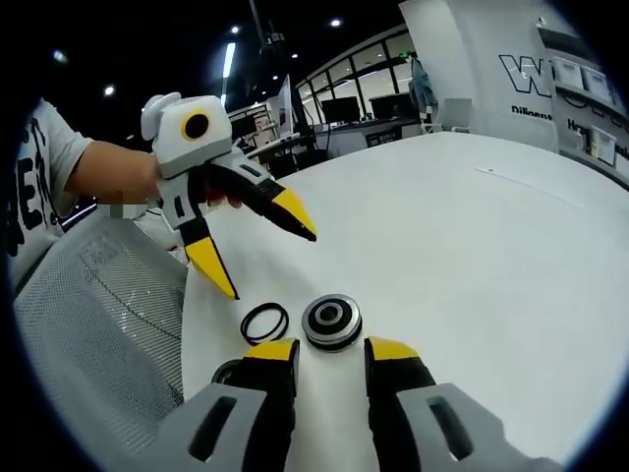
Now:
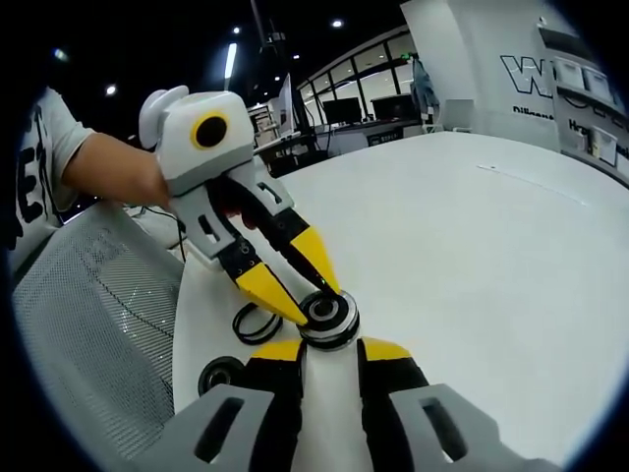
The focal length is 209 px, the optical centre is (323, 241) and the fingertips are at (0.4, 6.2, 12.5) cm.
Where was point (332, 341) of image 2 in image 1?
[336, 343]
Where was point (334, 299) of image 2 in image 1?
[339, 304]
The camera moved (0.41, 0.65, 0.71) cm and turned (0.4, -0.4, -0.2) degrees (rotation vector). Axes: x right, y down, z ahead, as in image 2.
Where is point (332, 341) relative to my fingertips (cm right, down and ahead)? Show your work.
Same point in image 1: (336, 343)
Lens distortion: small
Corrected for the turn = (336, 343) rotated by (-0.4, 0.4, 0.2) degrees = (337, 345)
Disparity in x = 337 − 332 = 5 px, too small to triangulate
Depth ≈ 11.7 cm
Right of the camera ≈ 0.6 cm
Down from the camera ≈ 6.1 cm
Offset = (right, down, depth) − fingertips = (0.6, 6.1, 11.7) − (0.4, 6.2, 12.5) = (0.2, -0.1, -0.8) cm
Between the fingers? yes
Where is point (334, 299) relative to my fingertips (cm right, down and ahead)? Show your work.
Same point in image 1: (339, 304)
Lens distortion: small
Corrected for the turn = (339, 304) rotated by (-0.4, 0.4, 0.2) degrees = (340, 306)
Disparity in y = 306 − 299 = 7 px, too small to triangulate
Depth ≈ 13.3 cm
Right of the camera = (x − centre x) × depth / focal length = (334 − 323) × 13.3 / 209 = 0.7 cm
Down from the camera = (y − centre y) × depth / focal length = (299 − 241) × 13.3 / 209 = 3.7 cm
Offset = (right, down, depth) − fingertips = (0.7, 3.7, 13.3) − (0.4, 6.2, 12.5) = (0.3, -2.5, 0.8) cm
Between the fingers? no
